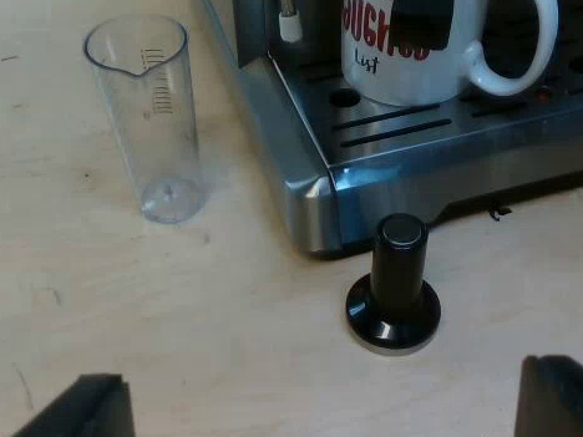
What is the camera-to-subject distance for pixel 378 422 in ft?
1.169

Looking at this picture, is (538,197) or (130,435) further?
(538,197)

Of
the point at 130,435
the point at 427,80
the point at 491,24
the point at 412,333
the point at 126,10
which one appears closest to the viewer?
the point at 130,435

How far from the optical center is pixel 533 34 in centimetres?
48.2

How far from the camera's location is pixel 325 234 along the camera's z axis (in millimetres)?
409

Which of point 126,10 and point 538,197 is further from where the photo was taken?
point 126,10

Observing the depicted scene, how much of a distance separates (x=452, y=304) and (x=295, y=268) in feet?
0.291

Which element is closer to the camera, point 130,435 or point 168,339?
point 130,435

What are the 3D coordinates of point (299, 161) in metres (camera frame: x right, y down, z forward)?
(0.004, -0.031, 0.410)

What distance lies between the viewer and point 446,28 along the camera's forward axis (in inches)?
9.96

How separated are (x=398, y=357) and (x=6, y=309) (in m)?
0.211

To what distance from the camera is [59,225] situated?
1.488 ft

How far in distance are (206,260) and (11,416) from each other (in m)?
0.130

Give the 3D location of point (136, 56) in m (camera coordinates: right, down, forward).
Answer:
(-0.083, -0.087, 0.413)

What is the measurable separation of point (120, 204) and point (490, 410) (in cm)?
24.7

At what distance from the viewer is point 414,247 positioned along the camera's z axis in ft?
1.127

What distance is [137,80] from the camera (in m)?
0.370

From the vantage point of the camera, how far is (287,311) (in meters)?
0.404

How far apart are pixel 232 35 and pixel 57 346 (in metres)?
0.214

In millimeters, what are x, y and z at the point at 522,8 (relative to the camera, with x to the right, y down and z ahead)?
(151, -137, 502)

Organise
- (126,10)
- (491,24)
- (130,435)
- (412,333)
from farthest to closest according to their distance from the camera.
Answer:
(126,10)
(491,24)
(412,333)
(130,435)

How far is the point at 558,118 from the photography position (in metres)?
0.425
